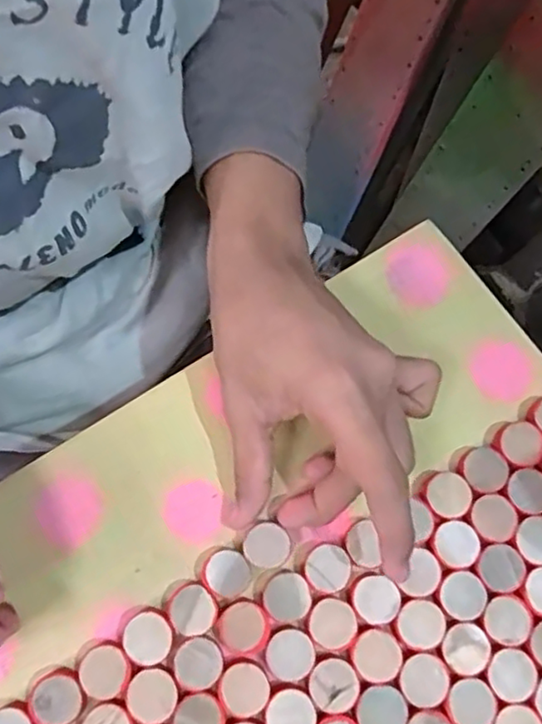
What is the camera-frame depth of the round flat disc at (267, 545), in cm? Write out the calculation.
Edge pixels: (241, 545), (292, 545)
Real size across the line of sight ≈ 2.4 cm
Apparent size = 292 - 241 = 51 px
Focal length ≈ 640 px
Distance = focal length · real size / apparent size = 640 · 2.4 / 51 = 30.1 cm
